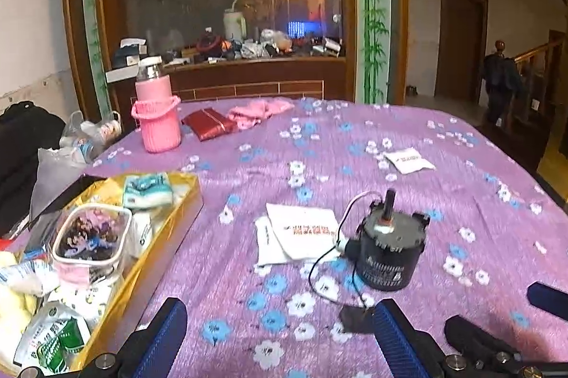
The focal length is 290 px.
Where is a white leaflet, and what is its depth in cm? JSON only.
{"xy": [297, 232], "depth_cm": 29.0}
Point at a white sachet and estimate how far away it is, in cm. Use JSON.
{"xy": [408, 160], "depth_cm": 45.1}
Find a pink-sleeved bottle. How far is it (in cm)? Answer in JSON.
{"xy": [154, 117], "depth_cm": 47.4}
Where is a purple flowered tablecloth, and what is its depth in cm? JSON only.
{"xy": [331, 375], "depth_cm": 18.5}
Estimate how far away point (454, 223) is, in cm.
32.2
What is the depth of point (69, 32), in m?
1.033
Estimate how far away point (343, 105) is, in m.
0.706
